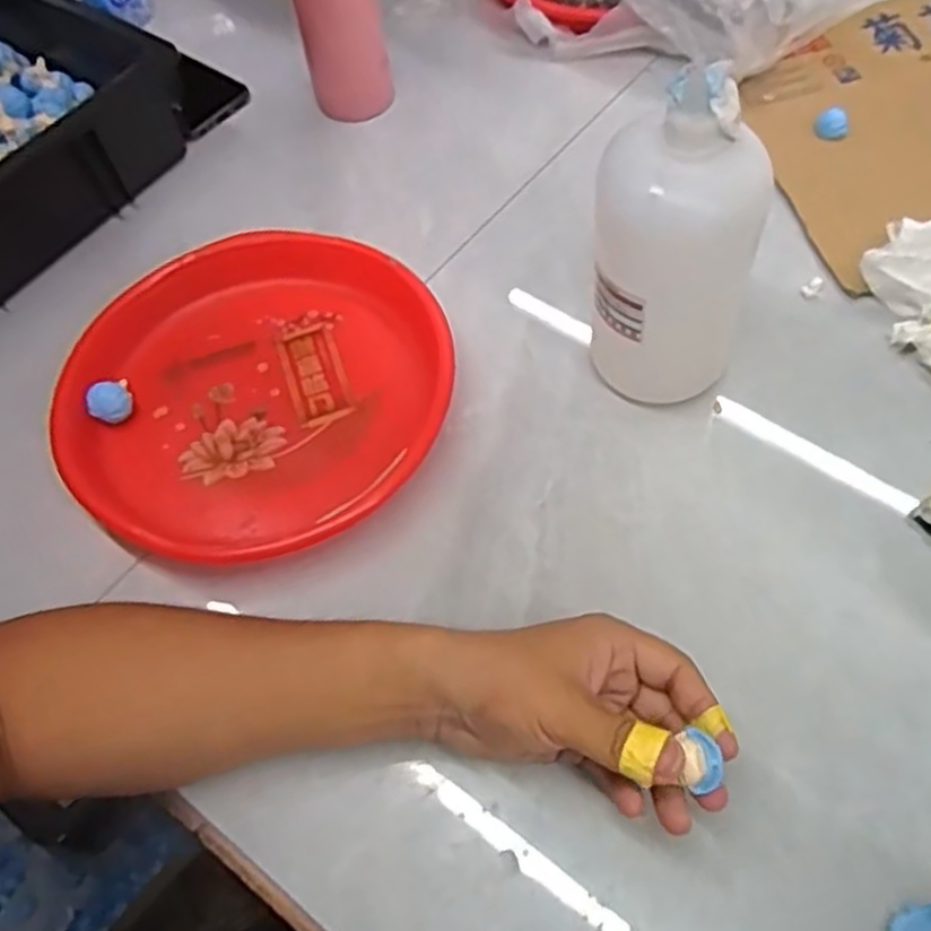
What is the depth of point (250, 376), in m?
0.543
